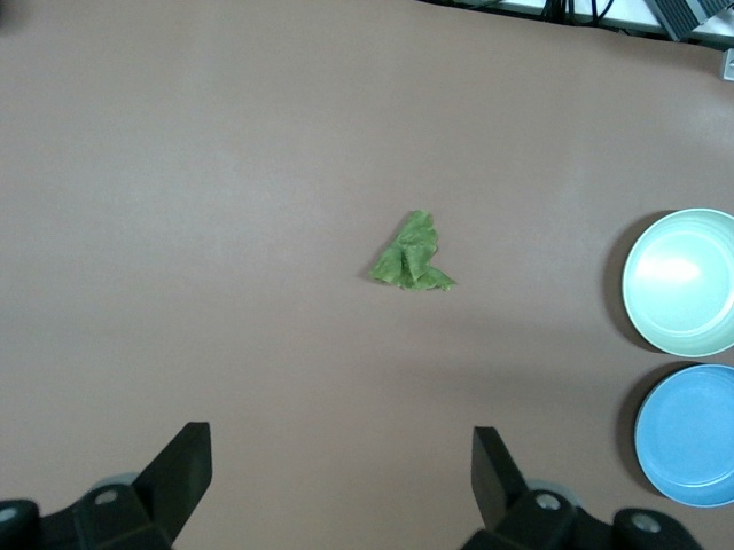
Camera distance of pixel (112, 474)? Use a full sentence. Along the camera's viewing axis, pixel (112, 474) is 59.9cm out.
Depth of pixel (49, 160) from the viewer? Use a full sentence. Measured from the camera, pixel (49, 160) is 57.9cm away.
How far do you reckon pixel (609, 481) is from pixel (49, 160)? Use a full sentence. A straight line from pixel (609, 481) to pixel (49, 160) would be 87.6cm long.
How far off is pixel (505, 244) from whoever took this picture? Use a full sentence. Pixel (505, 244) appears at a camera distance of 59.9cm.
